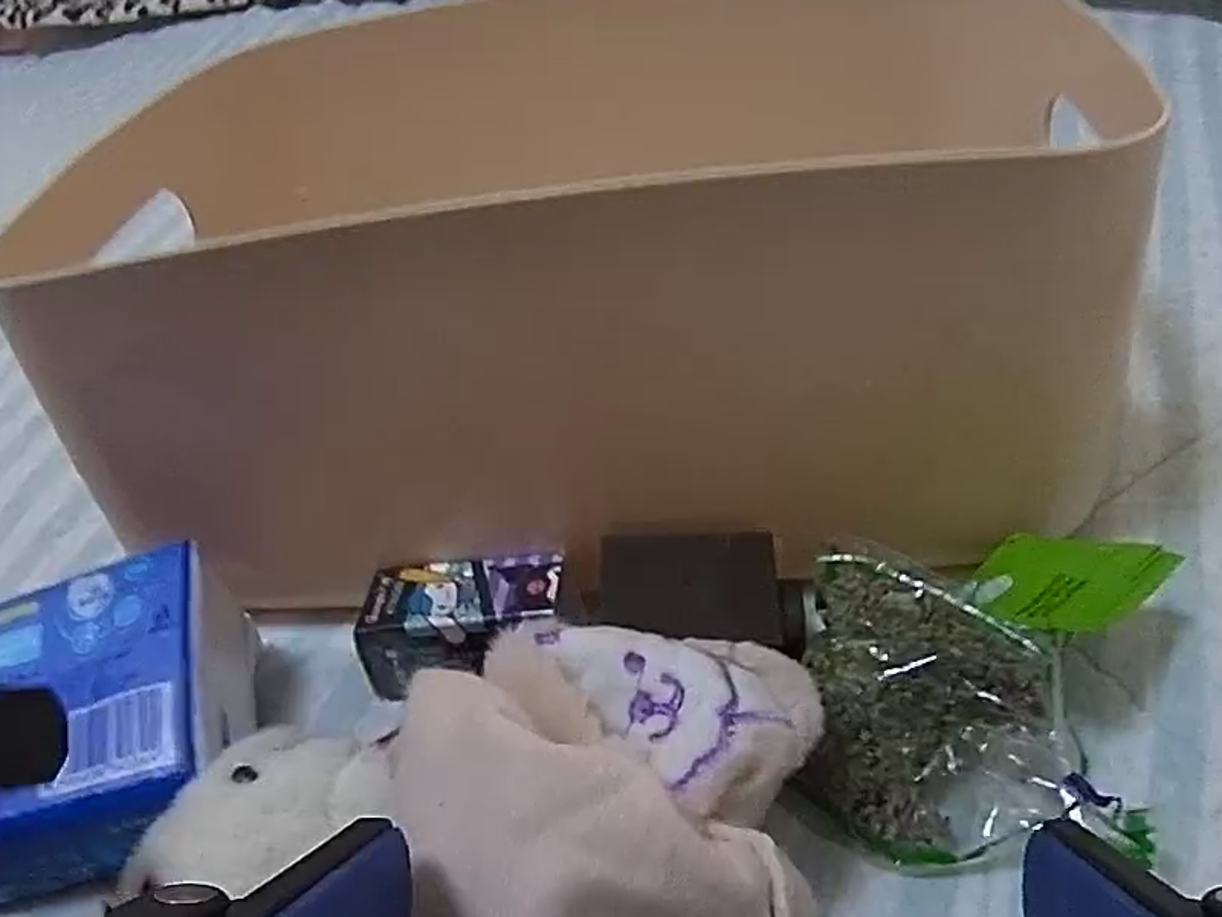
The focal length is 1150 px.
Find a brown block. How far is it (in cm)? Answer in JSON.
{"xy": [689, 587], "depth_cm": 25.2}
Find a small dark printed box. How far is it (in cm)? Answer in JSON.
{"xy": [460, 618], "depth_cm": 25.7}
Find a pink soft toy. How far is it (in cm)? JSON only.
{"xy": [605, 862], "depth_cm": 15.6}
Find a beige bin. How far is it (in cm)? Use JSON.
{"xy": [575, 358], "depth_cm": 23.3}
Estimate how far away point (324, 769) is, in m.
0.207
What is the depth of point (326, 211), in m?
0.400
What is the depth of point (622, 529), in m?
0.268
